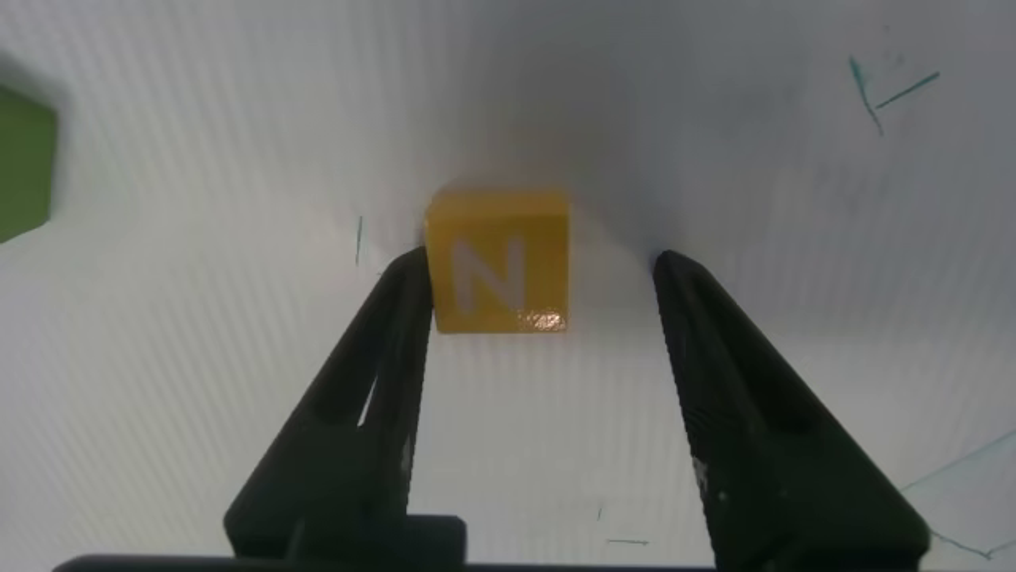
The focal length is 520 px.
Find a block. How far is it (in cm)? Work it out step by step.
Location: (496, 231)
Opposite edges: (497, 191), (497, 331)
Span in pixels = 331 − 191 = 140 px
Actual span ≈ 3.4 cm
Depth = focal length × actual span / span in pixels = 520 × 3.4 / 140 = 12.6 cm
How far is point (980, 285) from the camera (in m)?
0.12
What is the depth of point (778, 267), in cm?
12.2
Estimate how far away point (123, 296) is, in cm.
13.4
